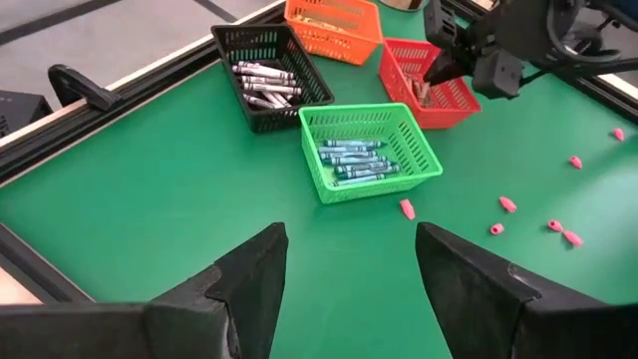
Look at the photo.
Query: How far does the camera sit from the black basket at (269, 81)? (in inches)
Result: Its depth is about 17.6 inches.
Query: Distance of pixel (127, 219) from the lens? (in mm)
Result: Close to 319 millimetres.
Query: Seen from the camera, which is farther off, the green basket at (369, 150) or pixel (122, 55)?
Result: Pixel (122, 55) is deeper.
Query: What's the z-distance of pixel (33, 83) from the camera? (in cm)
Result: Roughly 125.5 centimetres.
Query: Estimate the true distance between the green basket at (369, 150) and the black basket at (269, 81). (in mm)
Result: Close to 168 millimetres.
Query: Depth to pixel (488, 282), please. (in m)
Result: I'd say 0.067 metres.
